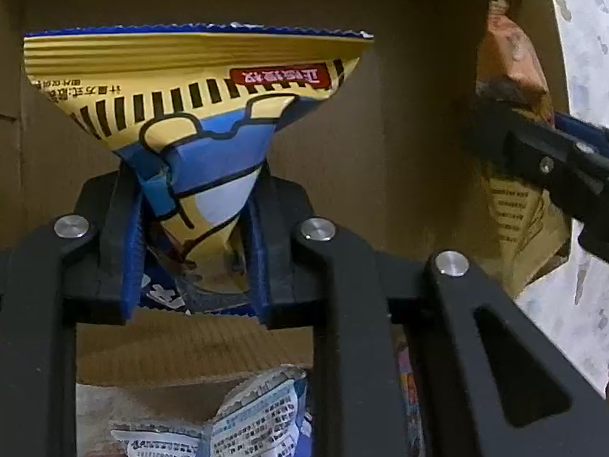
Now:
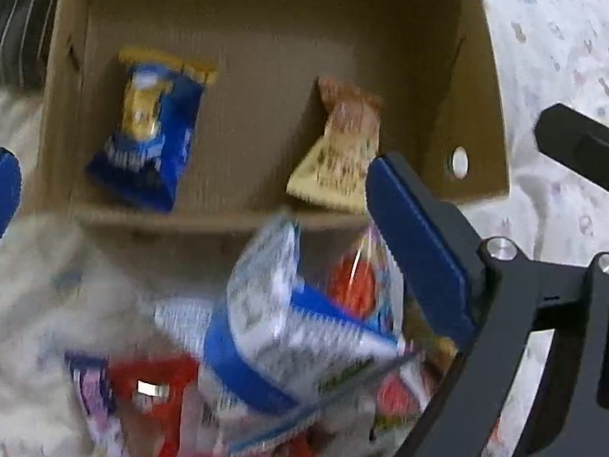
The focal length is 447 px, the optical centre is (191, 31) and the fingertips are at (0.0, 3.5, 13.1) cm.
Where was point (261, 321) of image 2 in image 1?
out of view
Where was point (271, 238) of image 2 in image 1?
[267, 390]
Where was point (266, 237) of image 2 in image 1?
[260, 388]
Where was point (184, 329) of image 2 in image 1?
out of view
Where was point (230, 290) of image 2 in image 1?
[213, 444]
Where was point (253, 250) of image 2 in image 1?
[243, 398]
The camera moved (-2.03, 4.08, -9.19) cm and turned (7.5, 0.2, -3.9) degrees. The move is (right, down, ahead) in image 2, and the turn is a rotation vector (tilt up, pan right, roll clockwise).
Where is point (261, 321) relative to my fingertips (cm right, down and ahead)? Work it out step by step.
Same point in image 1: out of view, so can't triangulate
Estimated depth ≈ 14.7 cm
Right of the camera ≈ 2.7 cm
Down from the camera ≈ 11.4 cm
Offset = (right, down, depth) - fingertips = (2.7, 11.4, 14.7) - (0.0, 3.5, 13.1) = (2.7, 7.9, 1.6) cm
Would the fingertips close on that exact spot? no
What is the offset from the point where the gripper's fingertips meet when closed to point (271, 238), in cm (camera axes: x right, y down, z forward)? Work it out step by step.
Same point in image 1: (267, 390)
Lens distortion: too large to triangulate
Estimated depth ≈ 18.6 cm
Right of the camera ≈ 3.7 cm
Down from the camera ≈ 9.5 cm
Offset = (right, down, depth) - fingertips = (3.7, 9.5, 18.6) - (0.0, 3.5, 13.1) = (3.7, 6.0, 5.5) cm
Would the fingertips close on that exact spot? no
